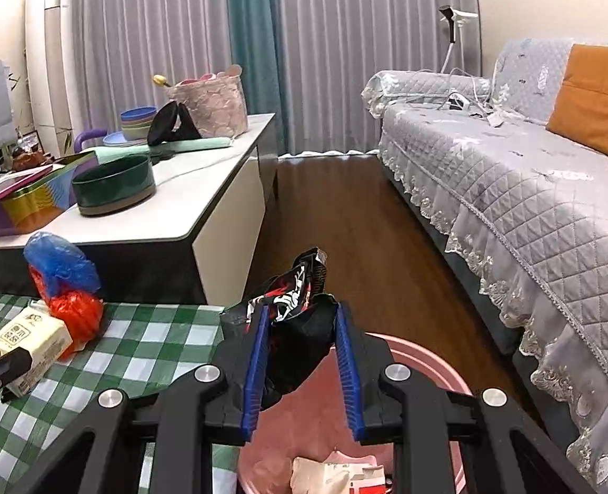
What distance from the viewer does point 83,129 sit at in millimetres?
1748

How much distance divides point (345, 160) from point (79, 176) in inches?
73.13

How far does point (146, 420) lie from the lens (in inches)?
2.56

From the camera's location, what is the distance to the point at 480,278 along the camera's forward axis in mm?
657

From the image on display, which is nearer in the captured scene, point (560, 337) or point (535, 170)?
point (560, 337)

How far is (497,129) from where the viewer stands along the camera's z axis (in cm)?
85.9

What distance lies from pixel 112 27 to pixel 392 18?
2000 millimetres

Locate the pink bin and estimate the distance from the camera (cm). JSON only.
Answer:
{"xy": [301, 438], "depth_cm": 42.1}

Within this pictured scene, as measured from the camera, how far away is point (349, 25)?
175.0 centimetres

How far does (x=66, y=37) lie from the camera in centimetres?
134.8

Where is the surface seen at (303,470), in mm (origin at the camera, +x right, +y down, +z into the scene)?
(0, 344, 412)

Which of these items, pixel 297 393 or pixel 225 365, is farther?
pixel 297 393

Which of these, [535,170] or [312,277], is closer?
[312,277]

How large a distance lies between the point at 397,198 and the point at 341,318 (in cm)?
146.2

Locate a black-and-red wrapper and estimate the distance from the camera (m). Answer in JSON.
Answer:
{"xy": [296, 311], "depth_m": 0.119}

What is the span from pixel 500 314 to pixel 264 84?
6.312 ft

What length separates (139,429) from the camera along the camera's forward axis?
0.208ft

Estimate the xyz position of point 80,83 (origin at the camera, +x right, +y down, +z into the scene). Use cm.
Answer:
(-161.3, -116.0, 169.2)

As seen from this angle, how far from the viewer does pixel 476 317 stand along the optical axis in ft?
2.450
